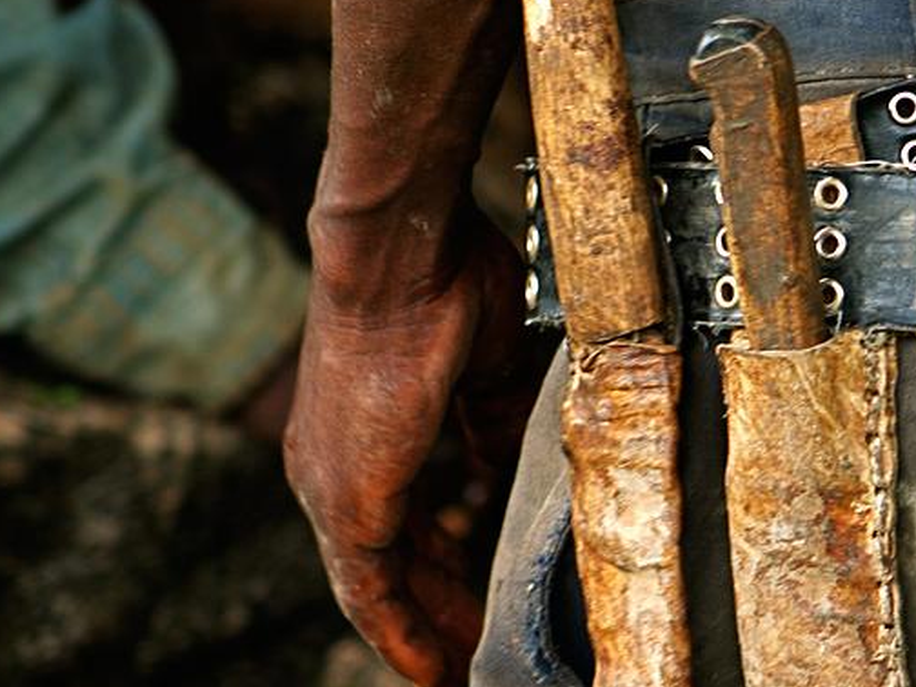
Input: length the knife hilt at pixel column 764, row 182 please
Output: 108 mm
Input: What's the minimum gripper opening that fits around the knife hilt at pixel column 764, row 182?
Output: 26 mm
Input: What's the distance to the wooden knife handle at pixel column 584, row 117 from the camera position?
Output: 1024 mm
